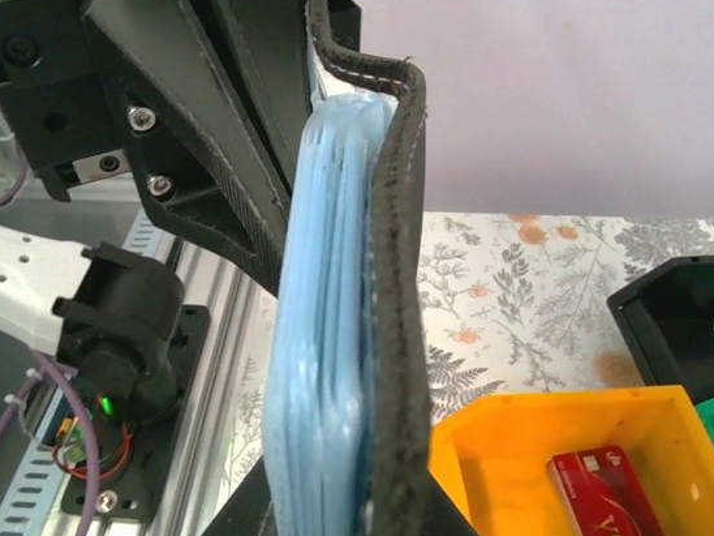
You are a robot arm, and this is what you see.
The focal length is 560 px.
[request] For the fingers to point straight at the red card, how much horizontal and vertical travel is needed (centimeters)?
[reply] Right 18.3 centimeters and down 23.7 centimeters.
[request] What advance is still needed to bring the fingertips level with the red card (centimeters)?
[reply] 21.8 centimeters.
